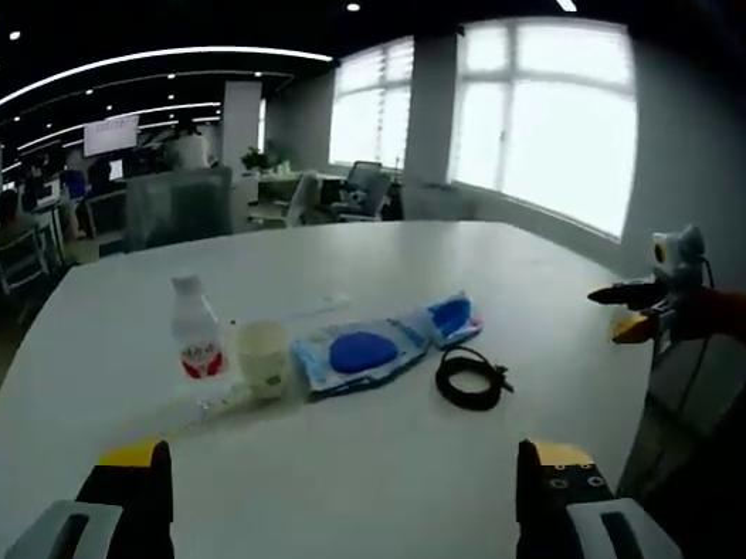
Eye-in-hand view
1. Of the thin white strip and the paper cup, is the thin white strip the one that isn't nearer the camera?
Yes.
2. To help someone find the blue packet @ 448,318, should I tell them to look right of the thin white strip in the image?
Yes.
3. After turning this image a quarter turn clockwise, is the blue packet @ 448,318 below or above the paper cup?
Below.
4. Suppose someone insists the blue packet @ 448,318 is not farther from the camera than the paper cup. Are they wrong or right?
Wrong.
